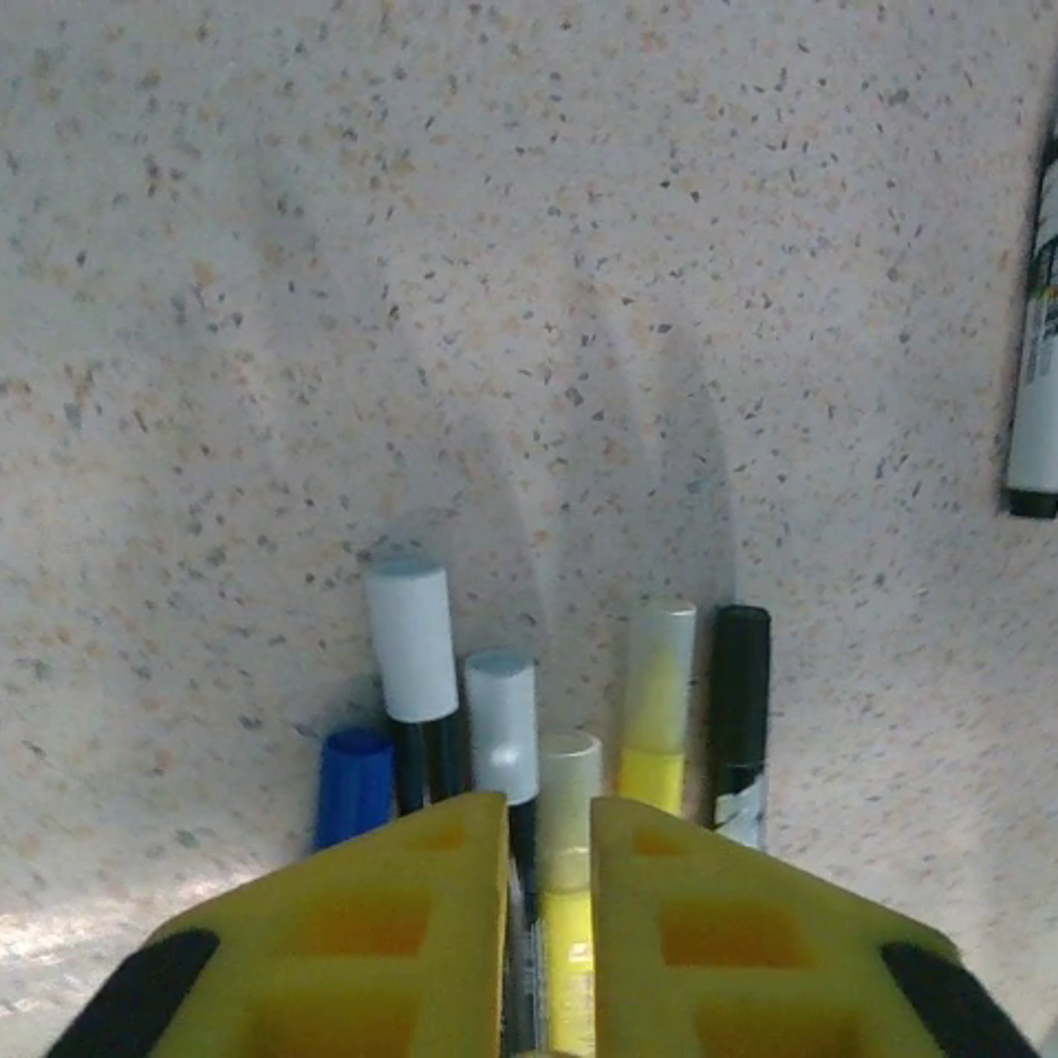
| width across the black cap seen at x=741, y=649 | 1.4 centimeters. |
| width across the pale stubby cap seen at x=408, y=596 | 1.6 centimeters. |
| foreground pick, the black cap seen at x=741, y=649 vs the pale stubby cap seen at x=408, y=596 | The pale stubby cap. |
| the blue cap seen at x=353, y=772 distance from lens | 17.0 centimeters. |
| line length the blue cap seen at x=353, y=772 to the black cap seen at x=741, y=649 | 9.8 centimeters. |
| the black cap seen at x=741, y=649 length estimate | 3.9 centimeters. |
